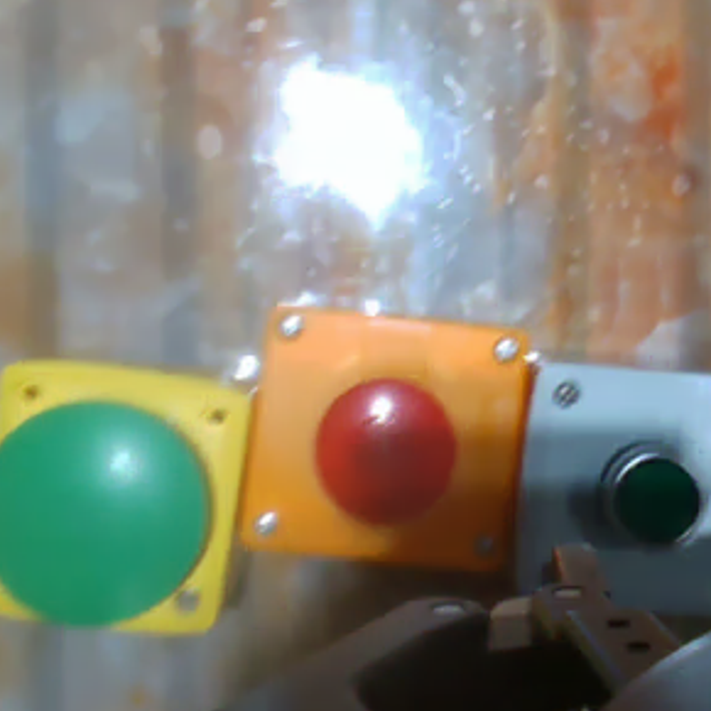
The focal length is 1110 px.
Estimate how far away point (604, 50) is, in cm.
39.4
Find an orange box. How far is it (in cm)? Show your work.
Location: (391, 413)
Edges: (253, 426), (519, 453)
Apparent span = sqrt((519 - 253)**2 + (453 - 426)**2) = 267 px
Physical span ~ 7.8 cm
Depth = focal length * physical span / apparent span = 1110 * 7.8 / 267 = 32.4 cm
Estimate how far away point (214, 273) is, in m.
0.384
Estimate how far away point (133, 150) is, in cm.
38.1
